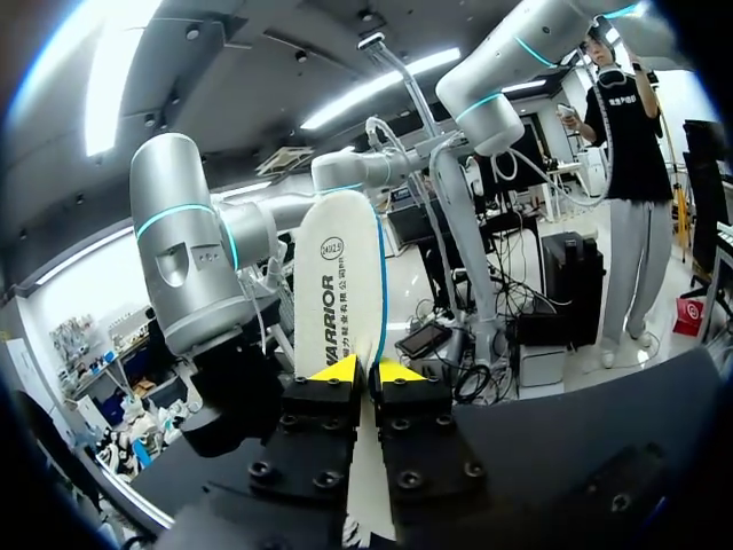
Seen from the camera, point column 257, row 187 lies at a depth of 16.8 ft.
Between point column 541, row 374 and point column 408, row 266, the one lying at greater depth is point column 408, row 266.
The scene depth at point column 389, row 269 is 12.0 ft.
Measured from the camera, point column 330, row 162 is 1.8 ft away.
The depth of point column 205, row 148 is 11.0 ft.
Point column 393, row 91 sits 12.1 ft from the camera.
distance from point column 541, row 374 to point column 389, row 269 is roughly 9.6 ft
